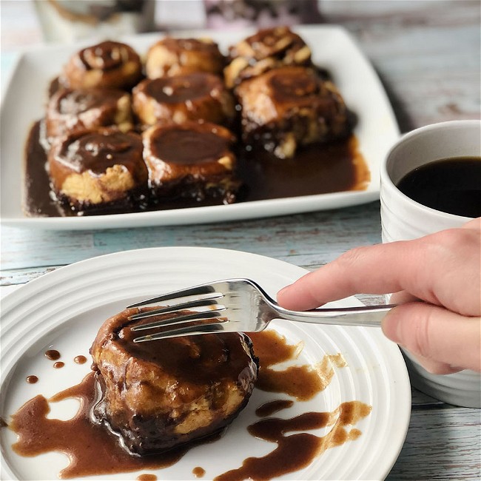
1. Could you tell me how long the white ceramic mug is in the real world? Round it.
Based on the photo, the length of the white ceramic mug is estimated at 13 cm.
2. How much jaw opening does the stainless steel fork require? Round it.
The stainless steel fork is approximately 2 cm in width.
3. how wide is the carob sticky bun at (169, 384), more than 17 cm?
no
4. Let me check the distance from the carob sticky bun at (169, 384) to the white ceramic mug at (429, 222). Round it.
The 3D distance between the carob sticky bun at (169, 384) and the white ceramic mug at (429, 222) comes to 14 cm.
